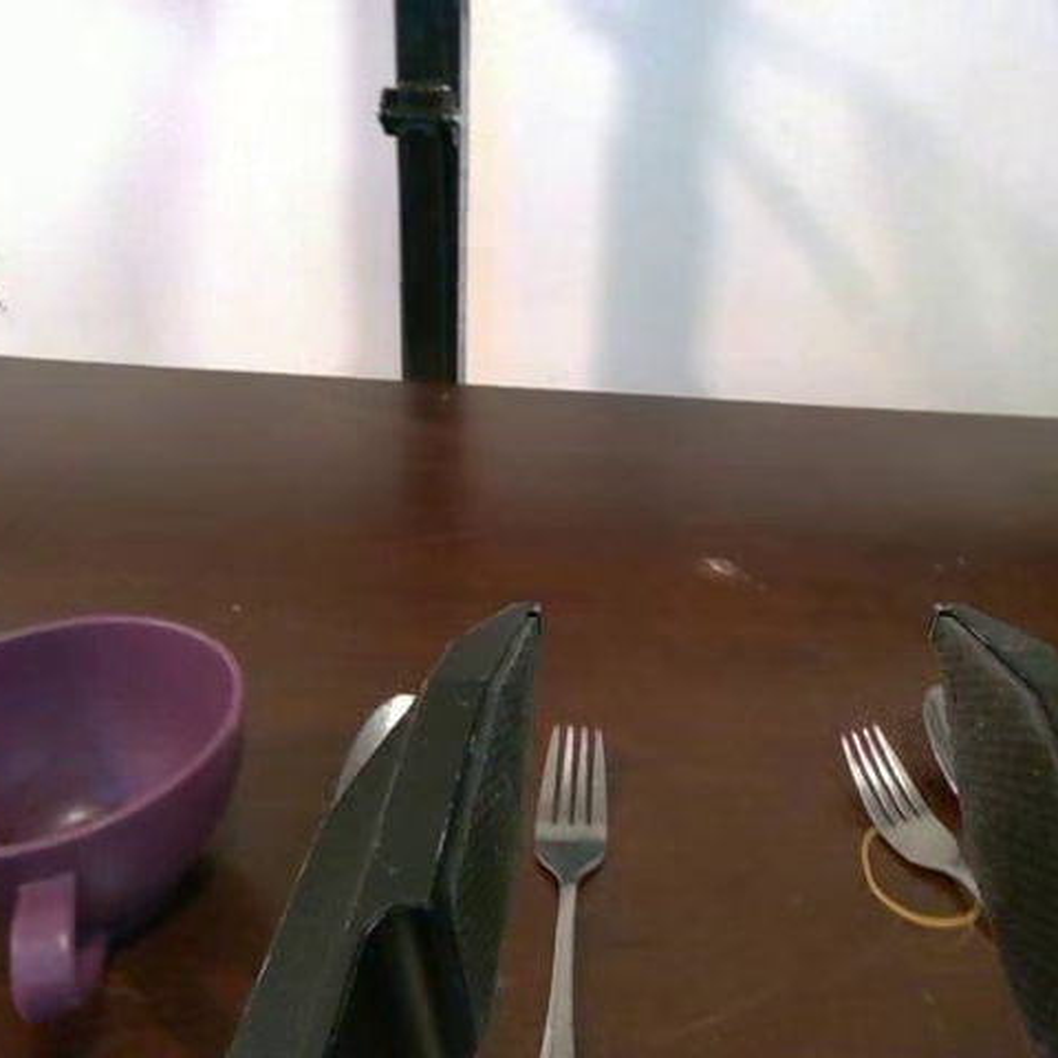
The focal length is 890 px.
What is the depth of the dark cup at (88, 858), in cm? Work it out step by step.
Physical size: about 10.3 cm
Endpoints: (88, 618), (88, 992)
Size in pixels = 992 - 618 = 374 px
Depth = focal length * physical size / size in pixels = 890 * 10.3 / 374 = 24.5 cm
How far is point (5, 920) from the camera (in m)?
0.21
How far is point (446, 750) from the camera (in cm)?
7.9
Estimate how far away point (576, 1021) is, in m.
0.23
